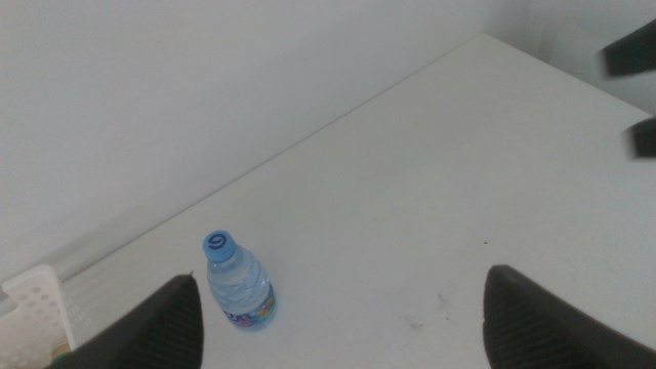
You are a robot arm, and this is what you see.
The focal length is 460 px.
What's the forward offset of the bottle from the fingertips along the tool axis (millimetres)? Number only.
339
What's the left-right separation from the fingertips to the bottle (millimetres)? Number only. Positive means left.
105
